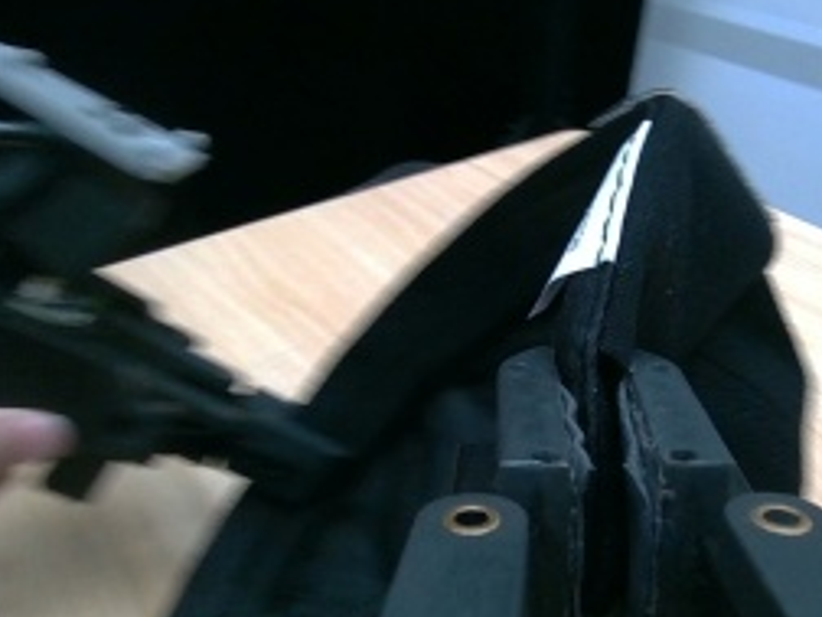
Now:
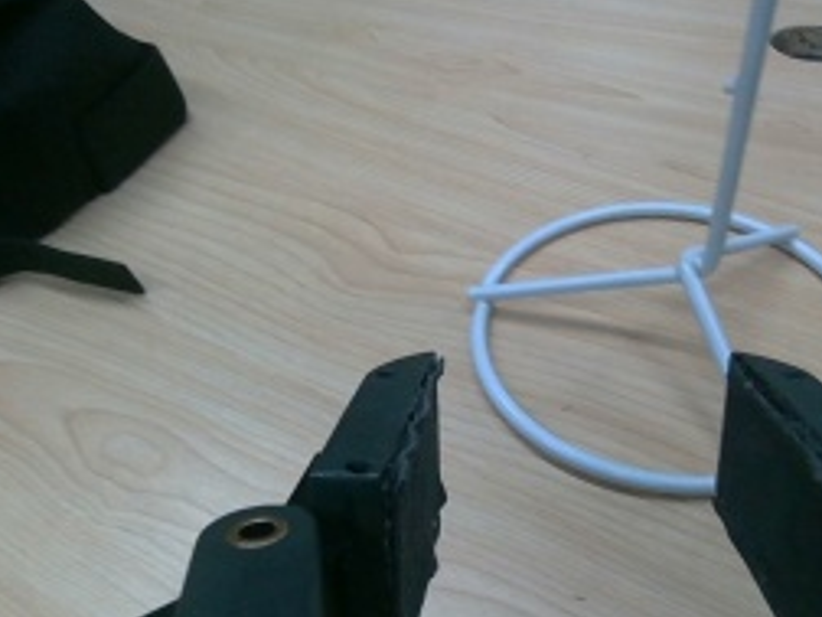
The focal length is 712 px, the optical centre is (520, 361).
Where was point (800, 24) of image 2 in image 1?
out of view
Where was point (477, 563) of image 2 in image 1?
out of view
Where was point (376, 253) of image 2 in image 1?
out of view
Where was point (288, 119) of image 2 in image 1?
hidden
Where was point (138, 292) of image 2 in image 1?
out of view
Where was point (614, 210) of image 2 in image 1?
out of view
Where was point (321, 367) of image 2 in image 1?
out of view
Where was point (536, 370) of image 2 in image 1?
out of view
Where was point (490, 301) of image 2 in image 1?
out of view
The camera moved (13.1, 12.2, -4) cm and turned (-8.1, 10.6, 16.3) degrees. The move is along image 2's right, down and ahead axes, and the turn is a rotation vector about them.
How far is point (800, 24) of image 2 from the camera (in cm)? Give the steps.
Match in image 1: out of view, so can't triangulate
Depth by eye ≈ 41.2 cm
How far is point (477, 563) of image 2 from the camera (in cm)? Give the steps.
Match in image 1: out of view, so can't triangulate
Depth by eye ≈ 18.4 cm
